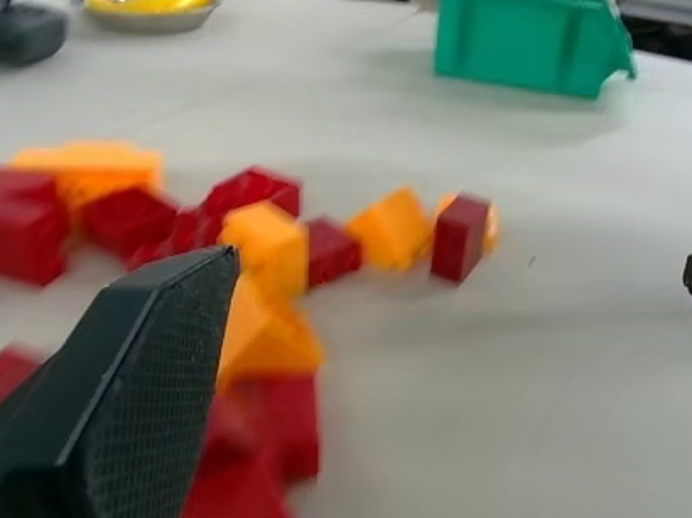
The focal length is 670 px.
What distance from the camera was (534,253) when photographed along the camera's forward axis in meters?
0.327

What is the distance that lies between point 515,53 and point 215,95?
0.826 feet

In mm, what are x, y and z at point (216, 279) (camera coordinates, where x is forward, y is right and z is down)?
(97, -18, 3)

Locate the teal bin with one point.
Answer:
(525, 34)

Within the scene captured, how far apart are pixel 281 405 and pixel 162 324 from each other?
0.139 m

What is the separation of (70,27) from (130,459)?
65.0 cm

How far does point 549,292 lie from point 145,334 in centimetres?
25.4

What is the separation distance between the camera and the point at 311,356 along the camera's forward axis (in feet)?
0.751

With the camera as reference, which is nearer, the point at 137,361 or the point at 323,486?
the point at 137,361

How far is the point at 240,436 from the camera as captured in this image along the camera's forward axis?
6.66 inches

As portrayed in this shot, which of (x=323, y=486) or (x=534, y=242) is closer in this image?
(x=323, y=486)

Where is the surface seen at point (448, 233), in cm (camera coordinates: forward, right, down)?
(29.2, 4.5, -1.1)

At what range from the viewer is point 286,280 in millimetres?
276

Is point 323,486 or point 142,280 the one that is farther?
point 323,486

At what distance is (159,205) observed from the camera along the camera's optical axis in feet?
0.998

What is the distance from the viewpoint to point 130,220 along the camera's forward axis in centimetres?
29.6

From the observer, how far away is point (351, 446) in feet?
0.710

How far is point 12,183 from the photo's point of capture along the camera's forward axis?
29.6cm
